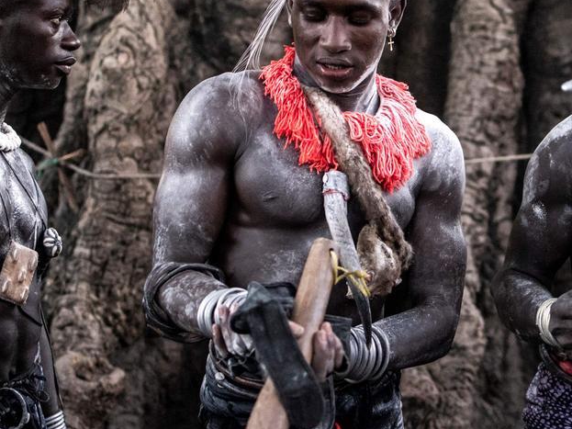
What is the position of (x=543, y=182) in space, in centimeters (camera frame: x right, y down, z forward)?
(84, -10, 312)

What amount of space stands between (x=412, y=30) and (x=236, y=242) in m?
3.13

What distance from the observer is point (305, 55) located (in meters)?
2.97

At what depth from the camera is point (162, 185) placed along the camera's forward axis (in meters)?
2.95

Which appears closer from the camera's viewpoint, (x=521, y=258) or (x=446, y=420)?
(x=521, y=258)

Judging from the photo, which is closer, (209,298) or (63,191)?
(209,298)

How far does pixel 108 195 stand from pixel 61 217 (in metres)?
0.53

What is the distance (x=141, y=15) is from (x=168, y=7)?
237 millimetres

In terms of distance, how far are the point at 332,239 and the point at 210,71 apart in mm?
2769

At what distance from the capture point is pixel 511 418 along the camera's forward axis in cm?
514

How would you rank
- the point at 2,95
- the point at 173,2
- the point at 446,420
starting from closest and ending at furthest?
1. the point at 2,95
2. the point at 446,420
3. the point at 173,2

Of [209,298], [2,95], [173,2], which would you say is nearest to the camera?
[209,298]

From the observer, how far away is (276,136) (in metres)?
2.93

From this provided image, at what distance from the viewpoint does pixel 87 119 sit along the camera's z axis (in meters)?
5.17

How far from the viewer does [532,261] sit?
317 centimetres

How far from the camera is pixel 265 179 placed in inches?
114

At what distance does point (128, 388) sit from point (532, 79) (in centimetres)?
278

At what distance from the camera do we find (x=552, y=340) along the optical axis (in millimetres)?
2820

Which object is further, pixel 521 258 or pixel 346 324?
pixel 521 258

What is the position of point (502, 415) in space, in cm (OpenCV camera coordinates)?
(114, 106, 510)

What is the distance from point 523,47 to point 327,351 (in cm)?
375

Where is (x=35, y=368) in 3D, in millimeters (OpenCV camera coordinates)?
(-781, 481, 3115)

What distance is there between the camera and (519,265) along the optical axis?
3.20 meters
